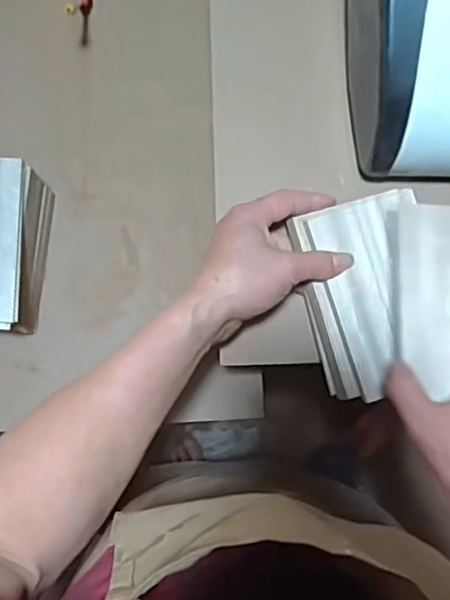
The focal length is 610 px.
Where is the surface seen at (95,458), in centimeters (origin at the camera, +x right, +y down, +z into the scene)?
(-8.7, 10.6, 39.5)

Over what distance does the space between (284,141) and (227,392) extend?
266mm

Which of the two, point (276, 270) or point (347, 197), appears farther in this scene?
point (347, 197)

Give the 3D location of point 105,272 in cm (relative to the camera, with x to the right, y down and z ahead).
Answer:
(-13.7, -2.9, 70.4)

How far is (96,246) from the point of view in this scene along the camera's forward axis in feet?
2.324

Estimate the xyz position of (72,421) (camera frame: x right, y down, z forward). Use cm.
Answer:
(-10.1, 8.1, 39.1)

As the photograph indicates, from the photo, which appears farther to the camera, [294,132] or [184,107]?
[184,107]

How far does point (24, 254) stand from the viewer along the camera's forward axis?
0.619 m

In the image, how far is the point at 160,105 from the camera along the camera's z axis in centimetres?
87.3

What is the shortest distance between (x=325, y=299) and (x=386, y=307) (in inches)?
2.01

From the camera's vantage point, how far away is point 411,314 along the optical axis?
0.497 m

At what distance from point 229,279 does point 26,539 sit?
0.228m

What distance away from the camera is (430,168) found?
52.9 cm

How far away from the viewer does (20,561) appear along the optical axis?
1.135 feet

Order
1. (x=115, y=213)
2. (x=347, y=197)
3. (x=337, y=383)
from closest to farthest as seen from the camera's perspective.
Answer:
(x=337, y=383) → (x=347, y=197) → (x=115, y=213)

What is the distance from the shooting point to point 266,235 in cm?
49.3

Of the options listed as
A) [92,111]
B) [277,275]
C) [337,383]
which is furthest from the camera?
[92,111]

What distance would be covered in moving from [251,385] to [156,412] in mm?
264

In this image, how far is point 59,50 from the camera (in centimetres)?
81.5

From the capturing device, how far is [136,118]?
0.844m

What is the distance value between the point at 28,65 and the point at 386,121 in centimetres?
52.0

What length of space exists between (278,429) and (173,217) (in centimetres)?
75.5

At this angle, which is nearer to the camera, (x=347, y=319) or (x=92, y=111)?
(x=347, y=319)
